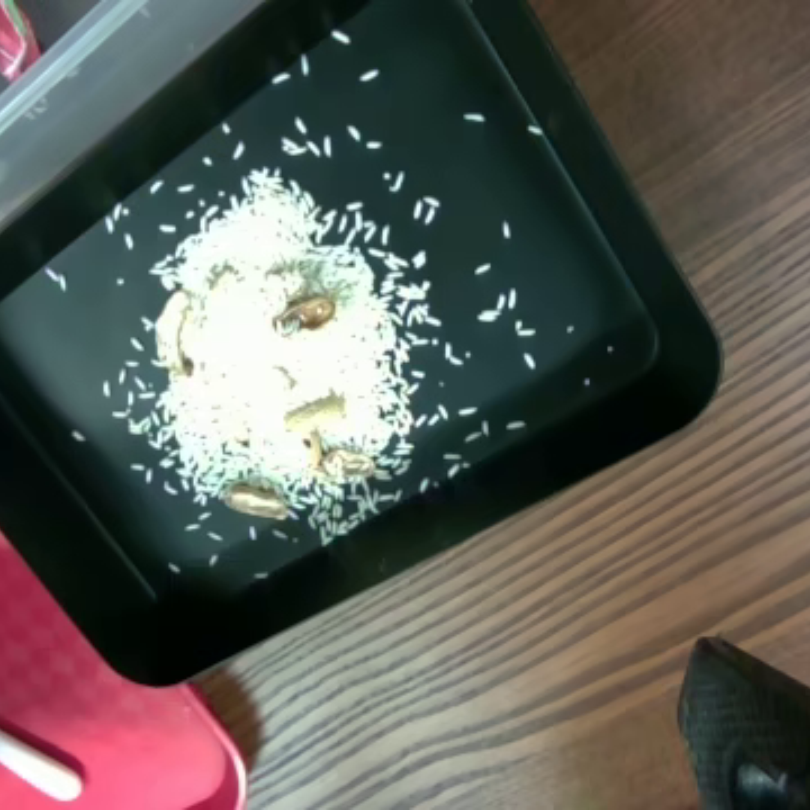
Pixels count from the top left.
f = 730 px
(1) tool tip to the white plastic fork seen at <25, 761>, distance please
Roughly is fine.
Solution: 14 inches.
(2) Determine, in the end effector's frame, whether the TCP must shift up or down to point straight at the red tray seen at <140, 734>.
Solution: Down.
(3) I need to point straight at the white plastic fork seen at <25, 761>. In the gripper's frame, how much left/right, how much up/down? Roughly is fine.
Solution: Left: 6 inches, then down: 10 inches.
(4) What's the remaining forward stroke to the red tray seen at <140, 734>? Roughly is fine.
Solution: 8 inches.
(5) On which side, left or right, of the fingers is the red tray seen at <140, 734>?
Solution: Left.
